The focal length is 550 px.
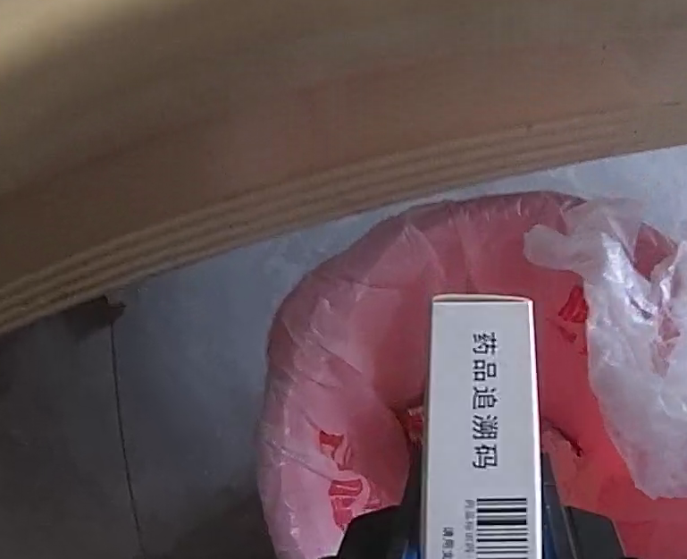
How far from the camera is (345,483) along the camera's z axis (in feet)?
0.92

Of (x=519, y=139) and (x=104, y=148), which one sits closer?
(x=104, y=148)

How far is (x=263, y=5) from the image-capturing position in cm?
8.3

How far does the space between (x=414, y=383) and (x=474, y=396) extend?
319 millimetres

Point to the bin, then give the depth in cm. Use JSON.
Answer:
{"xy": [327, 391], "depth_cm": 27.3}

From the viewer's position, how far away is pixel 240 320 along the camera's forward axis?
0.55m

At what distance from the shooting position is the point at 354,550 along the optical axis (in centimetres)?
8.3

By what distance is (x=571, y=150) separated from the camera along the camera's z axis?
17.5cm

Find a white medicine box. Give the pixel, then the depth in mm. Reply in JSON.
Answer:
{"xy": [481, 444], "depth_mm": 87}

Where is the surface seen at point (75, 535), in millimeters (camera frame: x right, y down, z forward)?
(-302, 253, 491)

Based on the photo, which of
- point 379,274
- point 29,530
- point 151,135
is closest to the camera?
point 151,135

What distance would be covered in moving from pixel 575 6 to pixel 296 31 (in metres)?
0.05

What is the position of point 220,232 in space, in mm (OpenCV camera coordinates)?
(-40, -15, 173)

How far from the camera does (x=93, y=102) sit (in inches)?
3.48

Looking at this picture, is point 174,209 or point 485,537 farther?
point 174,209

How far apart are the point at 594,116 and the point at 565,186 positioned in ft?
1.45

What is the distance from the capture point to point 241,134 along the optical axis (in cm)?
11.3

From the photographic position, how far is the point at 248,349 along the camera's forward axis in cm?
53.9
